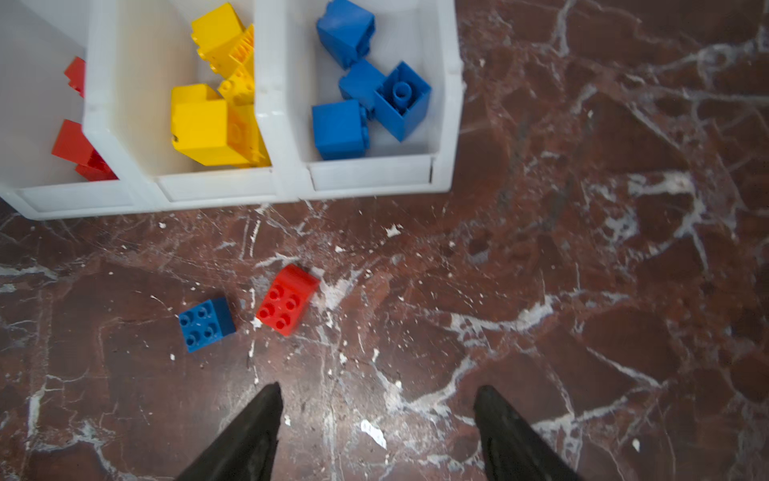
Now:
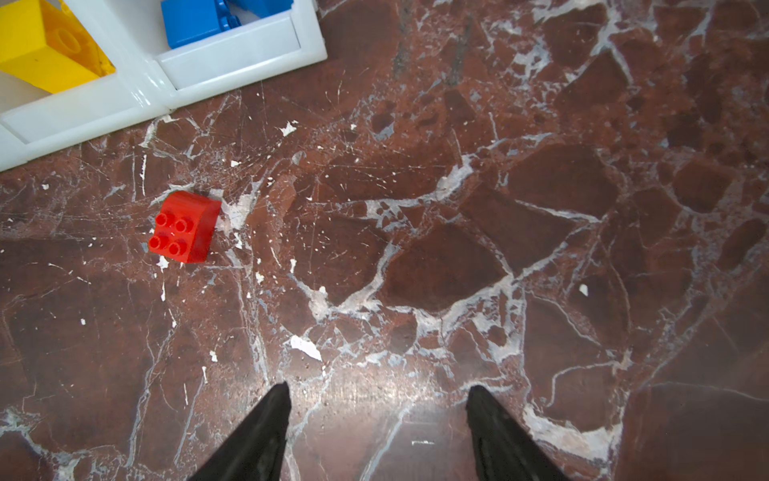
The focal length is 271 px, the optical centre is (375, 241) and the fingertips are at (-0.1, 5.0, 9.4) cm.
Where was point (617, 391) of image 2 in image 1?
out of view
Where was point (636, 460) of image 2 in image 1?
out of view
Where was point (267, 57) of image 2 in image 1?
[399, 183]
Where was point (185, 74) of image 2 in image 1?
[326, 181]
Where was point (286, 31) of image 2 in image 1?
[423, 170]
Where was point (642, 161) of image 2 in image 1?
[706, 341]
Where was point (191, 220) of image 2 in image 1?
[298, 299]
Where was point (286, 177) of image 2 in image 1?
[383, 274]
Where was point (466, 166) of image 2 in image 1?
[547, 306]
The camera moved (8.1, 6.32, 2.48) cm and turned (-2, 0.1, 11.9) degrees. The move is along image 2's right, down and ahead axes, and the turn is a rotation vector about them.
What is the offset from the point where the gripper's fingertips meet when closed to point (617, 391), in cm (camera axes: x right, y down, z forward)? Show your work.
In image 1: out of view, so can't triangulate
Depth by eye ≈ 18.3 cm
Right of the camera ≈ 16.4 cm
Down from the camera ≈ 9.5 cm
From the fingertips = (right, down, depth) − fingertips = (16.4, 9.5, 18.3) − (-0.1, 5.0, 9.4) = (16.5, 4.5, 8.9) cm
Between the fingers? no
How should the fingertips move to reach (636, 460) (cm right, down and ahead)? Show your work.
In image 1: out of view, so can't triangulate
Depth by eye ≈ 18.0 cm
Right of the camera ≈ 17.4 cm
Down from the camera ≈ 13.7 cm
From the fingertips = (right, down, depth) − fingertips = (17.4, 13.7, 18.0) − (-0.1, 5.0, 9.4) = (17.5, 8.7, 8.6) cm
Between the fingers? no
